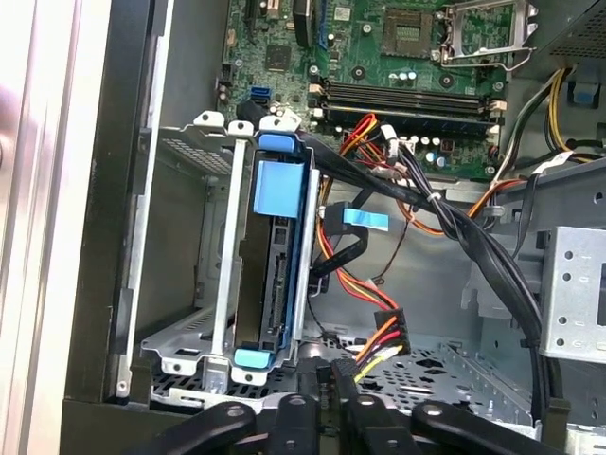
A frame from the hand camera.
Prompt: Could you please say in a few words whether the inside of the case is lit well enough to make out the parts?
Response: Yes, it is well lit.

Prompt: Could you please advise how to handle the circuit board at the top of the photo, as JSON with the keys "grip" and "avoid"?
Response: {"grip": "hold it by its edges", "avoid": "touching the chips, sockets and contacts"}

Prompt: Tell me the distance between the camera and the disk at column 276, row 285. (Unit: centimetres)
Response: 18.8

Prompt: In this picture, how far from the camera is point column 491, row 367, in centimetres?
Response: 28.5

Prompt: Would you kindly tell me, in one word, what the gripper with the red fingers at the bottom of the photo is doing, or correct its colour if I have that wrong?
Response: Black

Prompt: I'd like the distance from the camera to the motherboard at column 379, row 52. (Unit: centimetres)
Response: 32.3

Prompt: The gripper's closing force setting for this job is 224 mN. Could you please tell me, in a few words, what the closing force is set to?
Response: 224 mN

